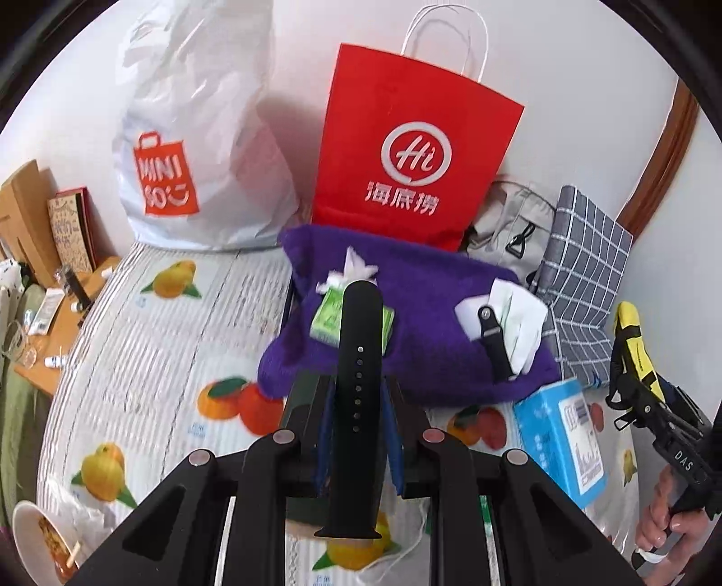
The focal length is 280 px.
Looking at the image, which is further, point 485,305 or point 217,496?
point 485,305

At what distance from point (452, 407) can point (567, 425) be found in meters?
0.139

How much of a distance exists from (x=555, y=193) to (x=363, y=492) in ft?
1.533

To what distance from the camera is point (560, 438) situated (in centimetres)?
20.8

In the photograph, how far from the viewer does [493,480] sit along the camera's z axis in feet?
0.210

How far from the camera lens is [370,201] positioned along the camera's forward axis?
1.128ft

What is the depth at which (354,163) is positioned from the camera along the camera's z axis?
0.302m

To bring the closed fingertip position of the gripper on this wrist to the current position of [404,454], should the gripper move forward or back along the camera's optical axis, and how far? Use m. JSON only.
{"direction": "back", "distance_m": 0.057}

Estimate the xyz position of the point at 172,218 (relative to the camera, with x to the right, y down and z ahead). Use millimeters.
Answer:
(-210, -107, 251)

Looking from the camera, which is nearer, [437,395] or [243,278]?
[437,395]

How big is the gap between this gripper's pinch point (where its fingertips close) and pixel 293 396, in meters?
0.079

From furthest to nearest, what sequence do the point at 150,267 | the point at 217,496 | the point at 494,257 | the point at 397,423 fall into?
the point at 494,257, the point at 150,267, the point at 397,423, the point at 217,496

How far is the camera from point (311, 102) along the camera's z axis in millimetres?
317

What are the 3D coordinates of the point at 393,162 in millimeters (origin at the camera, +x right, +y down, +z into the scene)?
(45, -181, 297)

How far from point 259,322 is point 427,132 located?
0.943ft

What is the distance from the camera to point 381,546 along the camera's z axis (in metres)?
0.175

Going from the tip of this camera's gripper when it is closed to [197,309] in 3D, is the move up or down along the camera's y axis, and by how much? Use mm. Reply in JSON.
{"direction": "up", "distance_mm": 39}

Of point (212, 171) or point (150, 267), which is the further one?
point (150, 267)

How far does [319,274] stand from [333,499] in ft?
0.871

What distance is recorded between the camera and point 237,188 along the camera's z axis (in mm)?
244

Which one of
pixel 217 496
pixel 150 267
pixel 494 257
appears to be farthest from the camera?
pixel 494 257

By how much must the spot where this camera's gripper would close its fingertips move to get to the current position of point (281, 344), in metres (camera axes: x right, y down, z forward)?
(-0.065, -0.008, 0.104)

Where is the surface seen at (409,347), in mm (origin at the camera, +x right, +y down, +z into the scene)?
(59, 39, 304)

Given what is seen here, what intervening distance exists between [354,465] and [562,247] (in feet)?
1.298

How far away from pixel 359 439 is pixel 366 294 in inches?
2.79

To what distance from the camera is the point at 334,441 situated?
112mm

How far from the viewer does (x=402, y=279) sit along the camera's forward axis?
36.7cm
